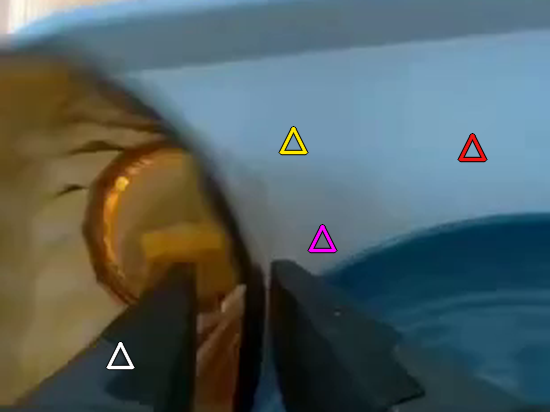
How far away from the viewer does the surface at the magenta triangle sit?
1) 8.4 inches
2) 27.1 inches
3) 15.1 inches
1) 8.4 inches
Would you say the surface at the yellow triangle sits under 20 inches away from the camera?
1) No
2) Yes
2) Yes
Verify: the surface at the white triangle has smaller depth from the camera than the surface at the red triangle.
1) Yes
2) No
1) Yes
